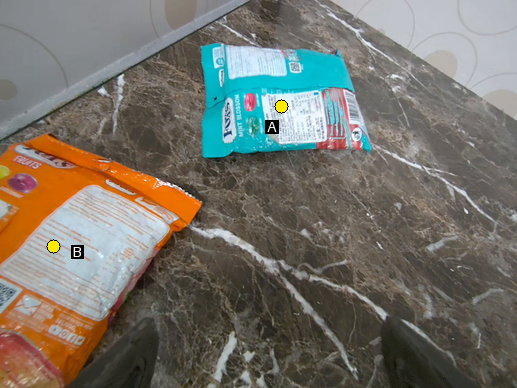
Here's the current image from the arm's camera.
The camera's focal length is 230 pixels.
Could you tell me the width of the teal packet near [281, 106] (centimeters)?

approx. 15.0 centimeters

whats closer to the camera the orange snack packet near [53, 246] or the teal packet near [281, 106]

the orange snack packet

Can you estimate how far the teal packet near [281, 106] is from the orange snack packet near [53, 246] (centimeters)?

approx. 19.2 centimeters

